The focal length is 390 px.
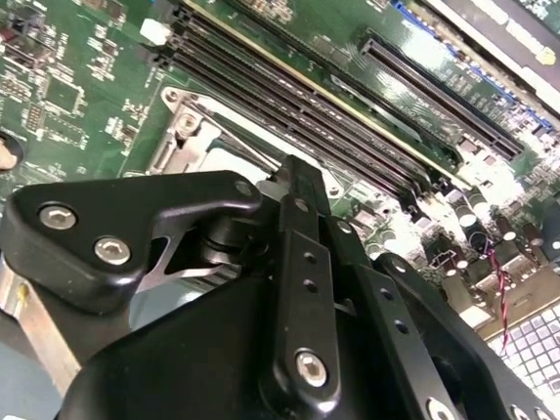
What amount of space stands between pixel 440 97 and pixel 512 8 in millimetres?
74

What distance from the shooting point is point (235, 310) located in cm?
7.6

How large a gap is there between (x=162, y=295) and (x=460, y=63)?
8.18 inches

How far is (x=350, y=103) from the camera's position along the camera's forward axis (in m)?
0.147

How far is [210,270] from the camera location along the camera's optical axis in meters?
0.108

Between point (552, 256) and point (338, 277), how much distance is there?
6.55 inches

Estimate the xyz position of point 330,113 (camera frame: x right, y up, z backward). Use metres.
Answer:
(0.023, 0.044, -0.178)

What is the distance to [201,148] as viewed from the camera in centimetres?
18.5

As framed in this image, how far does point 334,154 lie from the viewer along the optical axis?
190mm

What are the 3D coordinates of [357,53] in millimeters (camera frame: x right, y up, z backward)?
(32, 66, -162)

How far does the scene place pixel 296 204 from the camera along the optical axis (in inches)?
4.68

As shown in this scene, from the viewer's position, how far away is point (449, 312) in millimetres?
107

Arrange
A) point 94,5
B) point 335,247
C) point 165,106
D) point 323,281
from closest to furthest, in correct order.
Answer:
point 323,281 < point 335,247 < point 94,5 < point 165,106

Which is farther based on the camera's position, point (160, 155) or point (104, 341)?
point (160, 155)

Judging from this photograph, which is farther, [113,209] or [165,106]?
[165,106]

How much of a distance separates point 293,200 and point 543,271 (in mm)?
167

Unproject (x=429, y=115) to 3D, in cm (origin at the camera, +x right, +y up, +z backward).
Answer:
(6.8, 4.3, -17.8)

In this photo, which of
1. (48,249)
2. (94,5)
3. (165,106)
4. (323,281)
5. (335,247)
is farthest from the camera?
(165,106)

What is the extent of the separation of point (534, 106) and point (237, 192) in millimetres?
81

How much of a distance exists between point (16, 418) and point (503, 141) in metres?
0.246

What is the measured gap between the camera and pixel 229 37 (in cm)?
15.7

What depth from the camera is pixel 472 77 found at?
16.7 centimetres

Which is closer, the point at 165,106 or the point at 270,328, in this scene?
the point at 270,328
